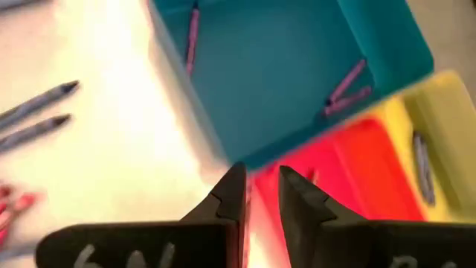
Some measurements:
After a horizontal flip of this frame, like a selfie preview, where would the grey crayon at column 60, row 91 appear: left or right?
right

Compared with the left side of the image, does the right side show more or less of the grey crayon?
less

